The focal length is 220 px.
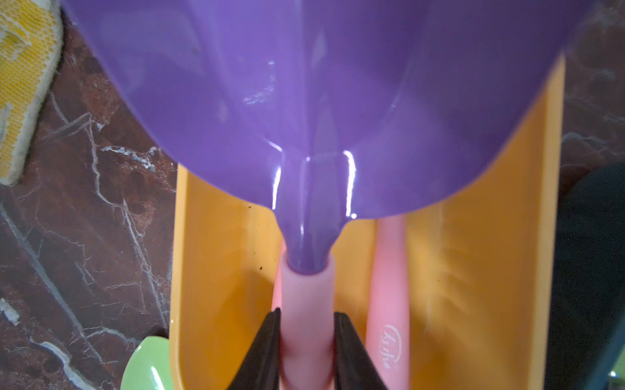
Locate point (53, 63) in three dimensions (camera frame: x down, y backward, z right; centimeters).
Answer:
(-11.1, -19.6, -22.5)

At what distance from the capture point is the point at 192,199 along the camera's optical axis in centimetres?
11.4

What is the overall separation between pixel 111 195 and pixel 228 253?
12.8 centimetres

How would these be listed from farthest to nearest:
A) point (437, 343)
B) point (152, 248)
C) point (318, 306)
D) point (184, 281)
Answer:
point (152, 248)
point (437, 343)
point (184, 281)
point (318, 306)

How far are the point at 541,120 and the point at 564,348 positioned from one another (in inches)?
5.54

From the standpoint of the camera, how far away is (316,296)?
73 millimetres

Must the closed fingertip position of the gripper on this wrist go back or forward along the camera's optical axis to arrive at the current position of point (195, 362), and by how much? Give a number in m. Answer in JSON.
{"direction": "forward", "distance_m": 0.025}

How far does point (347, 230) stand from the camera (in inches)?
6.22

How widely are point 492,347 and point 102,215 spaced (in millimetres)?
286

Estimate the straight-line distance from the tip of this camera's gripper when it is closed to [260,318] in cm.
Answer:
8.6

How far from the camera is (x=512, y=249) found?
3.84 inches

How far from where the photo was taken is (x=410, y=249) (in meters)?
0.151

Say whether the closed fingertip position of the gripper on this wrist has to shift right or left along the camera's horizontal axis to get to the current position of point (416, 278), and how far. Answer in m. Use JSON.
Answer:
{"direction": "right", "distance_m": 0.075}

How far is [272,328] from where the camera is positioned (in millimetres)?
82

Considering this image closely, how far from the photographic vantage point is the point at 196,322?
12.4cm

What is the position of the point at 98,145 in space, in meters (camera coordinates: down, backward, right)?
(-0.042, -0.194, -0.183)

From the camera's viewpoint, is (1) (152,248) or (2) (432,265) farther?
(1) (152,248)

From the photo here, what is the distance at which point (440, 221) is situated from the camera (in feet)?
0.474

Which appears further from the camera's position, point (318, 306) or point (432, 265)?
point (432, 265)

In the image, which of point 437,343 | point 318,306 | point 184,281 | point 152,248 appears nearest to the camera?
point 318,306

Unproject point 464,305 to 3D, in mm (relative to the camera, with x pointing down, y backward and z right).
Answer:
(56, -121, 88)

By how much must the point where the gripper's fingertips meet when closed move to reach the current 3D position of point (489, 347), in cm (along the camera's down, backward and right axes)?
(1.6, -0.8, 8.6)

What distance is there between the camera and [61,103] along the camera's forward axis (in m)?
0.200

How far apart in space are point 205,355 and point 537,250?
6.64 inches

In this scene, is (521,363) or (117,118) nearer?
(521,363)

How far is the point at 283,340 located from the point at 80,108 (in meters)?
0.258

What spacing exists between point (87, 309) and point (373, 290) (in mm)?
246
